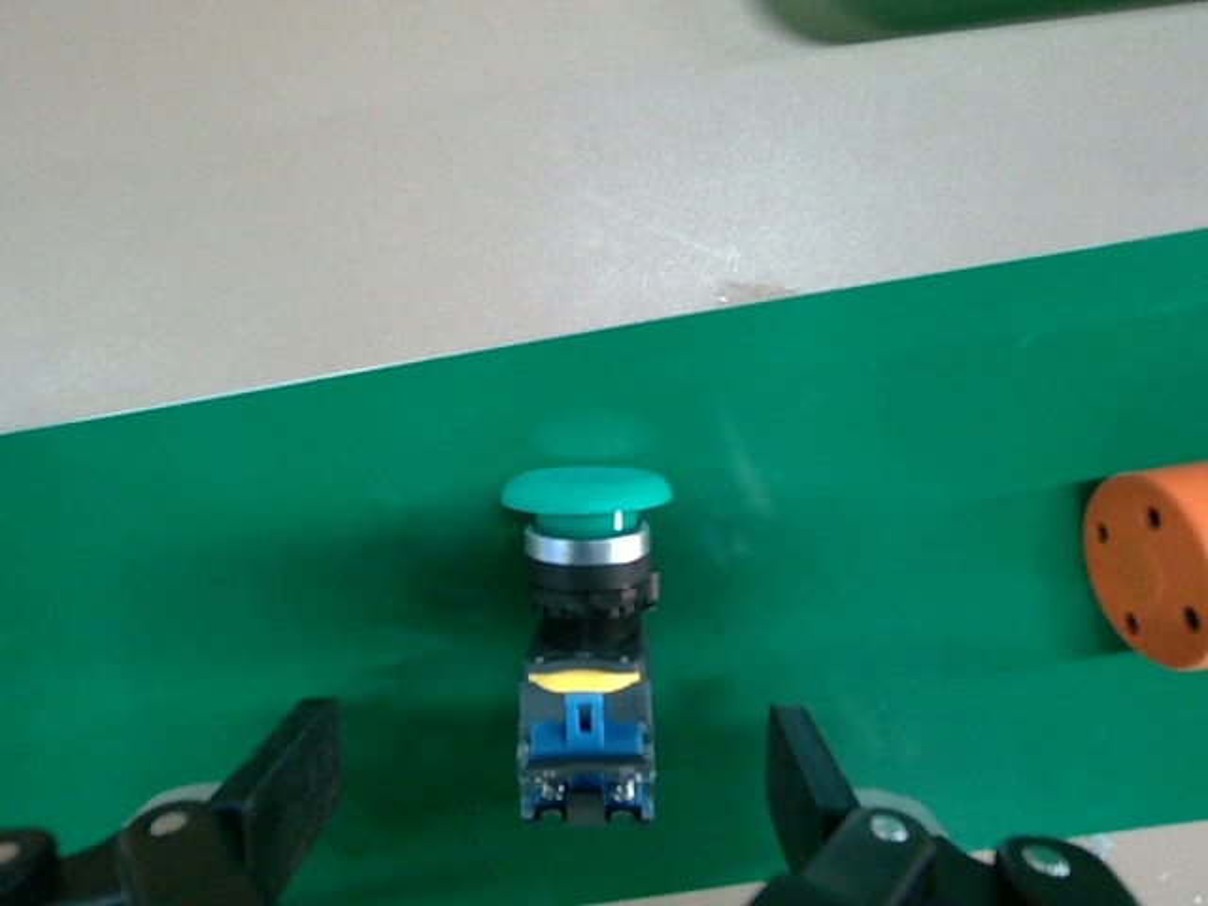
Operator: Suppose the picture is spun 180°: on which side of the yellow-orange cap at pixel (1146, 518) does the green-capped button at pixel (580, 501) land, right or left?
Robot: right
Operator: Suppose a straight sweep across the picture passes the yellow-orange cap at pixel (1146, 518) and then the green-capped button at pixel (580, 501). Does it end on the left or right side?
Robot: left
